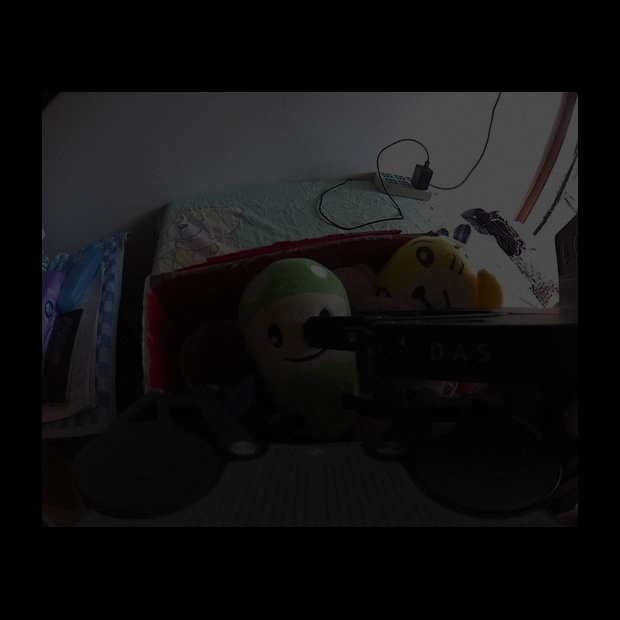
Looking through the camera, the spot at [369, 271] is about 22 cm away.
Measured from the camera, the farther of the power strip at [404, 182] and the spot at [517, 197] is the spot at [517, 197].
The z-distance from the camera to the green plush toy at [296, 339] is 14 cm.
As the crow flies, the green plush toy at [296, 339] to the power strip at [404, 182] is 65 cm.
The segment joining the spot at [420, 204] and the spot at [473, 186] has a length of 46 cm.
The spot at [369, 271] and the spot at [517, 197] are 140 cm apart.
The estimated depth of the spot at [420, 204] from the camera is 60 cm.
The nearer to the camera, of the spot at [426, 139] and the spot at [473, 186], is the spot at [426, 139].
